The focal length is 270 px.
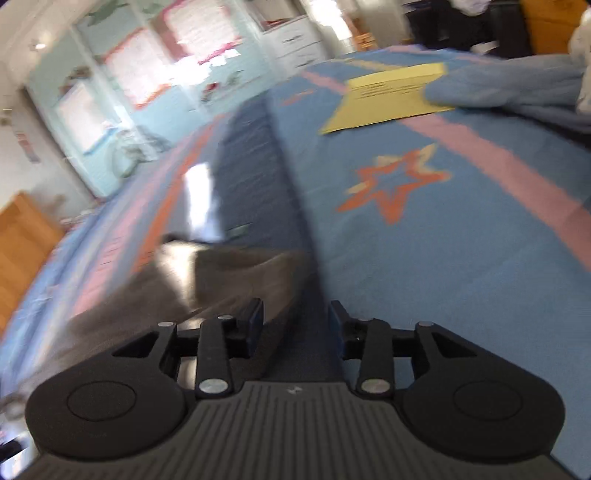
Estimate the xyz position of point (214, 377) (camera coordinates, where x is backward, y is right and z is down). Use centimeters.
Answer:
(-6.1, -2.1, 3.4)

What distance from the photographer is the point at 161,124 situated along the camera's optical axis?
1.993 metres

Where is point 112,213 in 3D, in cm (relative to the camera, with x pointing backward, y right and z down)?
(-90.2, -72.1, -10.8)

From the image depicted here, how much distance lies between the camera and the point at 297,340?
0.176 meters

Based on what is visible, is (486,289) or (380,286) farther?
(380,286)

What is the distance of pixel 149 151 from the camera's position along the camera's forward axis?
6.847 ft

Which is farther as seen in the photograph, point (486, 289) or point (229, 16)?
point (229, 16)

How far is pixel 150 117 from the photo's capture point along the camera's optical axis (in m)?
1.929

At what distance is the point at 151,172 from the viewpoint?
1.028 metres

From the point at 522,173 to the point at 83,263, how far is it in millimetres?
968

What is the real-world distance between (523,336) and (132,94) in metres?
2.581

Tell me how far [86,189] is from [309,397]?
9.644ft

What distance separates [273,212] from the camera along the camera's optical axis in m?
0.311

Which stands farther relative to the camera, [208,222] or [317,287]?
[208,222]

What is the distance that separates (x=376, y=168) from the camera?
283 mm

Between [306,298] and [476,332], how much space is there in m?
0.120

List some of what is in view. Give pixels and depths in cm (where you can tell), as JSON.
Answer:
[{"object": "sweater", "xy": [221, 273]}, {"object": "yellow paper", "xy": [388, 96], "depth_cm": 41.3}, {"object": "blue cloth", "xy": [517, 88]}]

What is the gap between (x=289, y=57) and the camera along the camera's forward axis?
6.164ft
